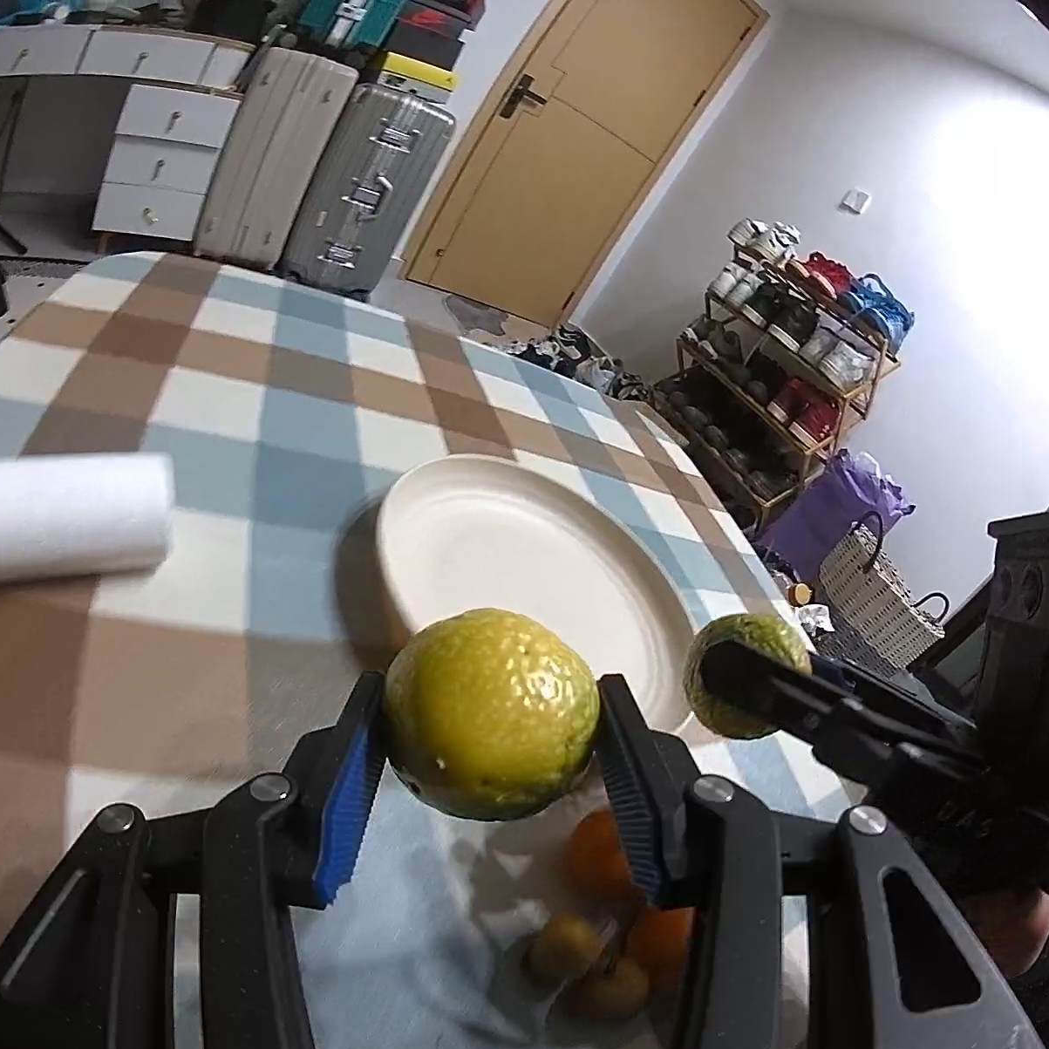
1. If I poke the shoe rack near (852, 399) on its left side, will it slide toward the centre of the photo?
no
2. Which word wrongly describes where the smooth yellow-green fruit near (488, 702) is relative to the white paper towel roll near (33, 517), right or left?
left
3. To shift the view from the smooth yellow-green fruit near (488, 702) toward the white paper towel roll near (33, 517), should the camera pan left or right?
left
